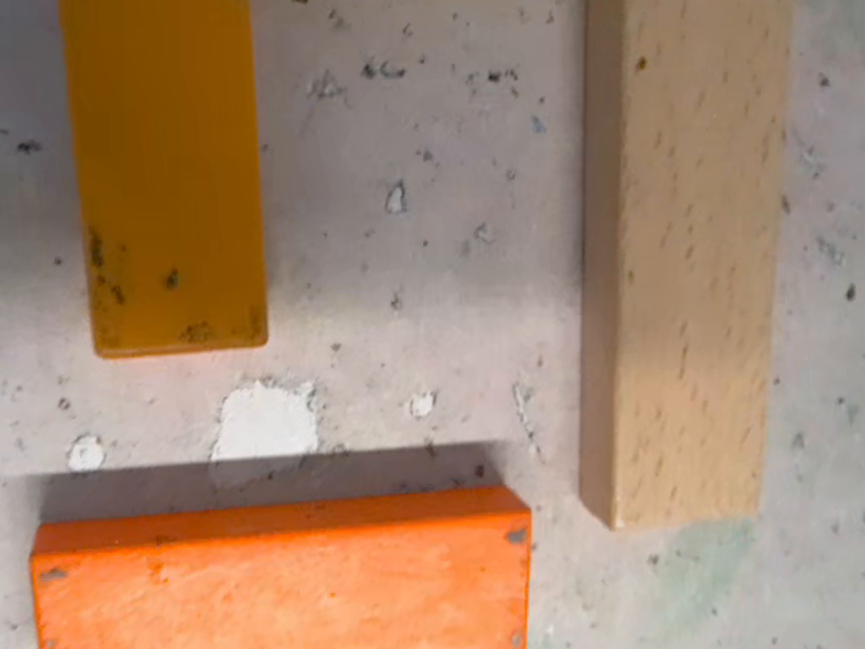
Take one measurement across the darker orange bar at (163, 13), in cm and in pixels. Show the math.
Real size ≈ 2.8 cm
Opposite edges: (59, 21), (250, 8)
Size in the image = √((250 − 59)² + (21 − 8)²) = 191 px
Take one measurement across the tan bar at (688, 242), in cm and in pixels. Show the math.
Real size ≈ 3.3 cm
Opposite edges: (582, 240), (777, 245)
Size in the image = √((777 − 582)² + (245 − 240)²) = 195 px
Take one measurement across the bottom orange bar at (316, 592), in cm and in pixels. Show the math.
Real size ≈ 8.8 cm
Opposite edges: (34, 619), (530, 573)
Size in the image = √((530 − 34)² + (619 − 573)²) = 498 px
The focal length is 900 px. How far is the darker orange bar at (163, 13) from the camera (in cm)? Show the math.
Depth = focal length × real size ÷ size in the image = 900 × 2.8 ÷ 191 = 13.2 cm
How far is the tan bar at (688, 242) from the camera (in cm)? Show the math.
Depth = focal length × real size ÷ size in the image = 900 × 3.3 ÷ 195 = 15.2 cm
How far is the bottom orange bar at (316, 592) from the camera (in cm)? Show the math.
Depth = focal length × real size ÷ size in the image = 900 × 8.8 ÷ 498 = 15.9 cm
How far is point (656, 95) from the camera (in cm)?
14.5
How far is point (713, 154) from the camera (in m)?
0.148
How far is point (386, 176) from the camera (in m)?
0.155
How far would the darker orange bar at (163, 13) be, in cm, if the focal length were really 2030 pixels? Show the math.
Depth = focal length × real size ÷ size in the image = 2030 × 2.8 ÷ 191 = 29.8 cm
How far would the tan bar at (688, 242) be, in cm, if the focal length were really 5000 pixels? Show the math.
Depth = focal length × real size ÷ size in the image = 5000 × 3.3 ÷ 195 = 84.6 cm
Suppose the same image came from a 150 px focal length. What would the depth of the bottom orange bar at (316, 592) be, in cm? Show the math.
Depth = focal length × real size ÷ size in the image = 150 × 8.8 ÷ 498 = 2.7 cm
